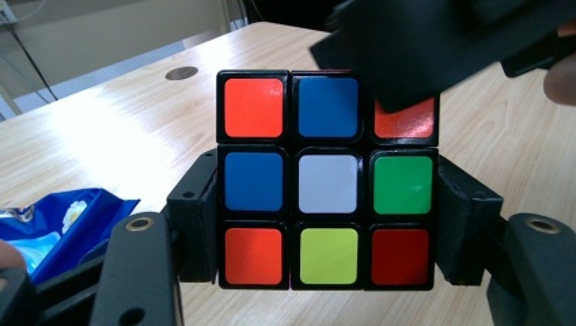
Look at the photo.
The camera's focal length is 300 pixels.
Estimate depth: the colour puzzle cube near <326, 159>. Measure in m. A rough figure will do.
0.08 m
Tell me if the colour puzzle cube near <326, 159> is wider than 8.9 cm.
no
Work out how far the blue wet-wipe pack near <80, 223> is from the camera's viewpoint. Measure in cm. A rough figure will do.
17 cm
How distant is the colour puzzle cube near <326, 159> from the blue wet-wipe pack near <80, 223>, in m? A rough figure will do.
0.16 m
